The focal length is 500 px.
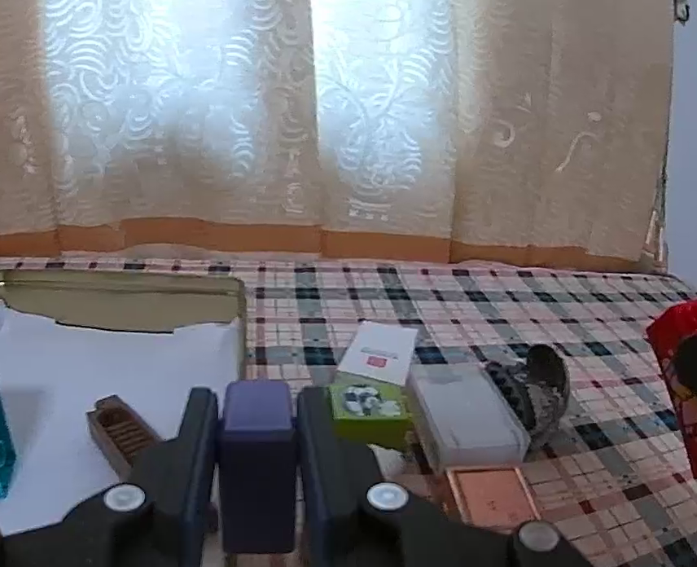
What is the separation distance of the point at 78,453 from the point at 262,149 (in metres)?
0.341

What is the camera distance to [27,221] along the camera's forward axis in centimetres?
44.2

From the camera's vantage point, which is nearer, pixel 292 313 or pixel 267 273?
pixel 292 313

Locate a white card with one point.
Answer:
(381, 352)

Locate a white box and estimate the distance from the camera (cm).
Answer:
(466, 425), 25.7 cm

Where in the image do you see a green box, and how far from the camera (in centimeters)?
[369,409], 24.7 centimeters

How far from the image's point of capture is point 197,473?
0.084 meters

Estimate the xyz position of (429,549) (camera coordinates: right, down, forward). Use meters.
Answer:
(0.014, 0.041, 0.069)

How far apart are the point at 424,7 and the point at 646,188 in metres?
0.381

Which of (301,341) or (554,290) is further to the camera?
(554,290)

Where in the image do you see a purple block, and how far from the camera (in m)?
[259,478], 0.107 m

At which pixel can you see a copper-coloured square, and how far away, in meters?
[491,494], 0.213 meters

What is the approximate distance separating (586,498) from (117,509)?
0.251m

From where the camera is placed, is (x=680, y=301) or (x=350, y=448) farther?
(x=680, y=301)

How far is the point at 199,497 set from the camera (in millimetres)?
80

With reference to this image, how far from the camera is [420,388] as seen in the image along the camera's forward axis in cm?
28.3

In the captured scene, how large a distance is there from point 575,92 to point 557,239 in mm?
178

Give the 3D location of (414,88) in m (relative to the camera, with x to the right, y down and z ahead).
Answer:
(0.071, -0.190, 0.464)

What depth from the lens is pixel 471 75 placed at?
19.09 inches

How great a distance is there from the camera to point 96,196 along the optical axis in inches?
17.91

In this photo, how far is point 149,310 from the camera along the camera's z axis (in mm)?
332

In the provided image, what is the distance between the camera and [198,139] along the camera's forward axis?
1.535ft
